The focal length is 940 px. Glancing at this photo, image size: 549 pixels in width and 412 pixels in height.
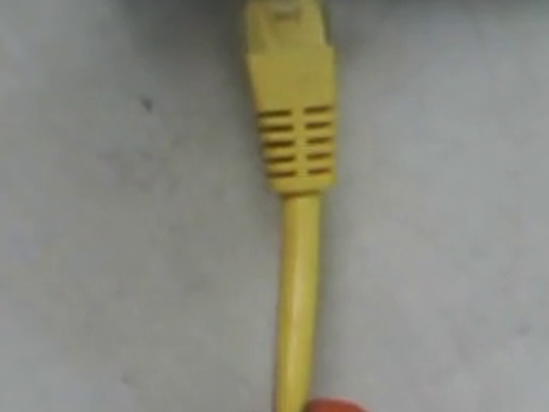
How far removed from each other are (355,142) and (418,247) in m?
0.019

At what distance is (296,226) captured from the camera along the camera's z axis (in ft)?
0.407

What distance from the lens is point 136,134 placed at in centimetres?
13.4

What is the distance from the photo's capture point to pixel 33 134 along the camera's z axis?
0.434ft

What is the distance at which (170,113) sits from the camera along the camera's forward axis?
134mm

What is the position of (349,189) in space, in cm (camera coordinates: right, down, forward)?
(1.1, -0.2, 13.9)

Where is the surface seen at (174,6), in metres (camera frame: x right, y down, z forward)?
(-0.014, -0.028, 0.133)

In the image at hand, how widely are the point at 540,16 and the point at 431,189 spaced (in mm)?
30

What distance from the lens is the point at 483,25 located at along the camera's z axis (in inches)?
5.47

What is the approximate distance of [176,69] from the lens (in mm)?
134

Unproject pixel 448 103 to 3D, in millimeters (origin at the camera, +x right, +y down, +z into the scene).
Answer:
(26, -15, 140)

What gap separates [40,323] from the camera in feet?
0.443

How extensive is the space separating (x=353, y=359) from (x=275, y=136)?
0.133 ft

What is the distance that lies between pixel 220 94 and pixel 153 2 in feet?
0.051

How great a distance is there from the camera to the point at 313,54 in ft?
0.387

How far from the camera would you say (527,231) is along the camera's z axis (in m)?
0.144
